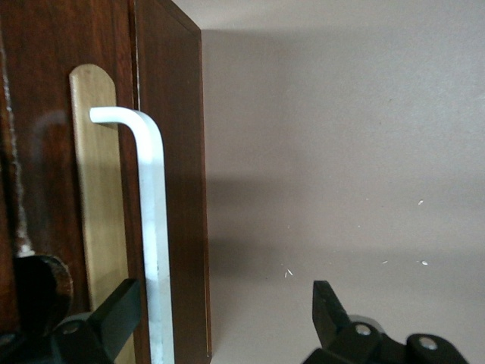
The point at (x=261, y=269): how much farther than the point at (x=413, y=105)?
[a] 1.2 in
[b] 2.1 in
b
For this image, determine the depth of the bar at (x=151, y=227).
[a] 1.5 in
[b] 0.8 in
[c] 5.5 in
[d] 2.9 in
c
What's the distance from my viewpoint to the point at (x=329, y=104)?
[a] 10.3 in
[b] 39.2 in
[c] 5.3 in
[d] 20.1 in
a
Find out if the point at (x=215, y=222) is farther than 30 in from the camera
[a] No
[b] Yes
a
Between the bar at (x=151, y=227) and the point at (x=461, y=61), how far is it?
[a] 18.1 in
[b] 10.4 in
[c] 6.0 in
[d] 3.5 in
b
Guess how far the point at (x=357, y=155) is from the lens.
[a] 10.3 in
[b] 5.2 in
a
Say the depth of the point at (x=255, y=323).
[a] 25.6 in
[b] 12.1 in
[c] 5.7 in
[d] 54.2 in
b
